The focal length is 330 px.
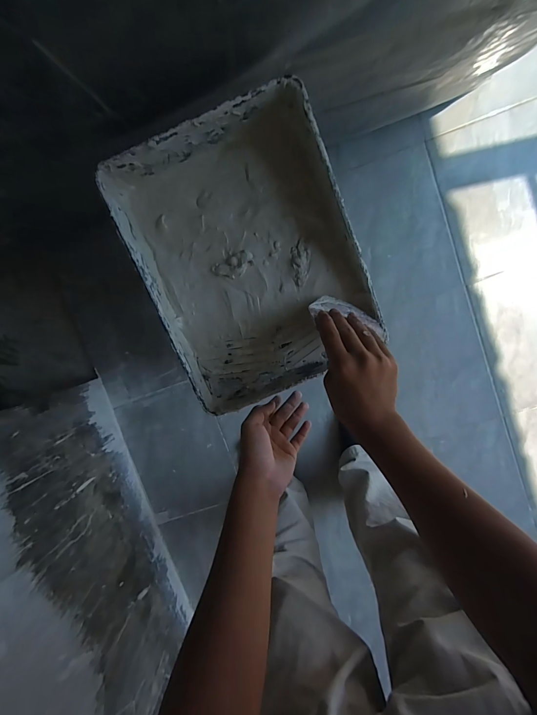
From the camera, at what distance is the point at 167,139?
391mm

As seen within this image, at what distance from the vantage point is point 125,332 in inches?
37.89

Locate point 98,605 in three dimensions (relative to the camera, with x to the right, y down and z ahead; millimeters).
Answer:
(-377, 552, 725)

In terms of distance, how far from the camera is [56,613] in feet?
2.044

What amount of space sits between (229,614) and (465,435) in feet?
2.908

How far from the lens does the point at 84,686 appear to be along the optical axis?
62.3cm

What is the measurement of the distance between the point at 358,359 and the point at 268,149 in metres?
0.317

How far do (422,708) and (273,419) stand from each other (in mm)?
360

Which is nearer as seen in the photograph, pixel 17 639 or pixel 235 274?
pixel 235 274

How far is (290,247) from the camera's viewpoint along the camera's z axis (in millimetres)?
455

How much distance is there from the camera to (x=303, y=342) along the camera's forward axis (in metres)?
0.472

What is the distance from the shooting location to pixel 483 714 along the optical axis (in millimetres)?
345

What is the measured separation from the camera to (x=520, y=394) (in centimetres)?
92.5

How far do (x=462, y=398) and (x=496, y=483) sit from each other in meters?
0.271

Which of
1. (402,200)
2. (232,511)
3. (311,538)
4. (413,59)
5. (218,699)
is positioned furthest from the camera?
(402,200)

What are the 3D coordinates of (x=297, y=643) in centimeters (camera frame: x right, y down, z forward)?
(4.3, 42.0, 47.7)

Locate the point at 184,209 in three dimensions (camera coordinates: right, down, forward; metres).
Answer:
(-0.118, -0.208, 0.458)

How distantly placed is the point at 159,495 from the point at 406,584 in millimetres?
773

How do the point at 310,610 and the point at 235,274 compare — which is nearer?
the point at 235,274

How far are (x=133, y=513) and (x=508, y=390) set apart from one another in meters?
1.133

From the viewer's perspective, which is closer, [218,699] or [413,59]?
[218,699]

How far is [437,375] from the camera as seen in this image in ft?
2.997

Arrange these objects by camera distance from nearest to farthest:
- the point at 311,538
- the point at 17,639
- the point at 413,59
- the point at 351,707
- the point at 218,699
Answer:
the point at 218,699, the point at 351,707, the point at 413,59, the point at 17,639, the point at 311,538
